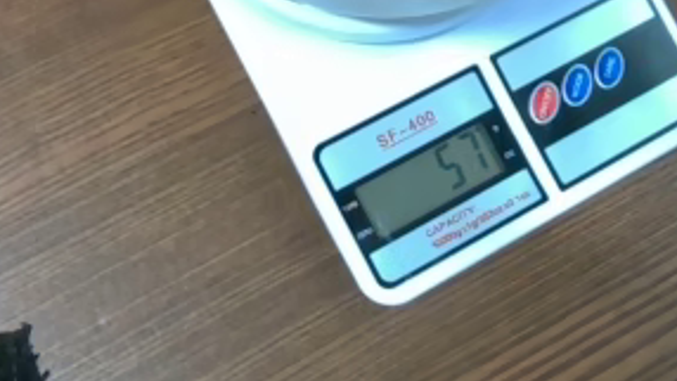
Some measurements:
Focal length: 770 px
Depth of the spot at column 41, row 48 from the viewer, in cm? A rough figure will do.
30 cm

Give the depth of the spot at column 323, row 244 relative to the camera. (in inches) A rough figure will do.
11 in

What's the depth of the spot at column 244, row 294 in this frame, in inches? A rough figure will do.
11 in

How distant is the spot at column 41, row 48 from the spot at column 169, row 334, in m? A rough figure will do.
0.12 m

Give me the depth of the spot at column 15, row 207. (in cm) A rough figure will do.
29 cm

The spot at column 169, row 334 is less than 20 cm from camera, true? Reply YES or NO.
NO

